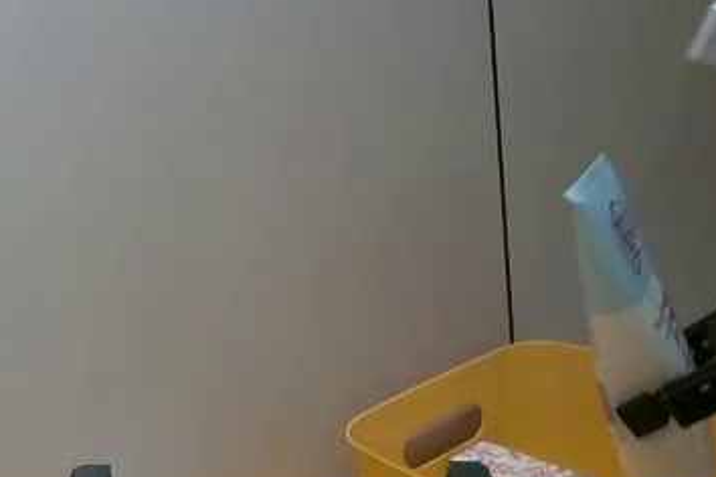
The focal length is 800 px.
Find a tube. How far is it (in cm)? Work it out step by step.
Location: (640, 340)
Edge pixels: (590, 338), (674, 316)
Apparent size = sqrt((674 - 590)**2 + (338 - 316)**2) = 87 px
Real size ~ 4.0 cm
Distance from the camera = focal length * real size / apparent size = 800 * 4.0 / 87 = 36.8 cm
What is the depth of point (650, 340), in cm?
38.3
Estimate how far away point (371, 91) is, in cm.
49.1
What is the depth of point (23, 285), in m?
0.397
